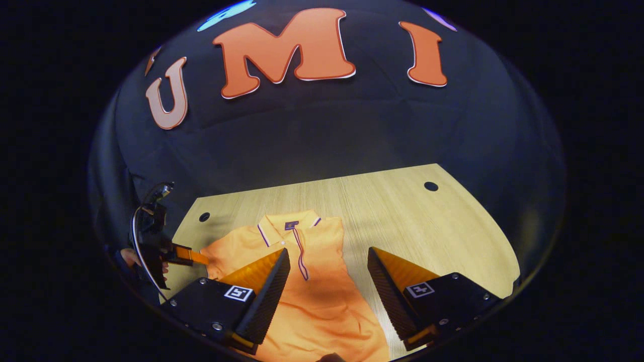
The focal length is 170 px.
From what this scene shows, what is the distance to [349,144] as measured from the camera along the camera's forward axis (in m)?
0.473

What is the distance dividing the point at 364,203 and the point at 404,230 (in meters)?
0.148

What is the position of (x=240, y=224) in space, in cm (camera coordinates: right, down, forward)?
(-24.5, 13.5, 42.5)

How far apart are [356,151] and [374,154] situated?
0.065 meters

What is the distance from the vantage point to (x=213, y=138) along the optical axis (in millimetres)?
401

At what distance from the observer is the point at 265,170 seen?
0.518 m

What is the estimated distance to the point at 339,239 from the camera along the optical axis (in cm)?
34.4

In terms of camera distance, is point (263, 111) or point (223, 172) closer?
point (263, 111)

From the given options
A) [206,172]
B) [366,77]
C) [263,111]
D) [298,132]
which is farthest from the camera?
[206,172]

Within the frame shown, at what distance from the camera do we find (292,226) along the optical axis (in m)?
0.404

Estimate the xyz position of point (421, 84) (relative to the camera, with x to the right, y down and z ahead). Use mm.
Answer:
(286, -331, 314)

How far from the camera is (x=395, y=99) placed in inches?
14.24

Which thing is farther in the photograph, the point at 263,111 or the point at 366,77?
the point at 263,111

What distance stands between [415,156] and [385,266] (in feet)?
1.797

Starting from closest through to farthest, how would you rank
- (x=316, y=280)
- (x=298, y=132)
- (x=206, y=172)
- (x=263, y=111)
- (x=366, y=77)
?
1. (x=316, y=280)
2. (x=366, y=77)
3. (x=263, y=111)
4. (x=298, y=132)
5. (x=206, y=172)

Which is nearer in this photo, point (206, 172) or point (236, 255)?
point (236, 255)

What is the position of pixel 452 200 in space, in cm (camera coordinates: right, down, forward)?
(40.2, 5.3, 38.3)

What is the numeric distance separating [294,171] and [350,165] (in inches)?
7.60

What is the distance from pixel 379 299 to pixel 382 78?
1.845 ft

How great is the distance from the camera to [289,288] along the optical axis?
24.8 cm

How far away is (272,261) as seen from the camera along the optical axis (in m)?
0.119

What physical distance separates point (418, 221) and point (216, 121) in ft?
2.088

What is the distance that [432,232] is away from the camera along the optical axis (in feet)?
1.026
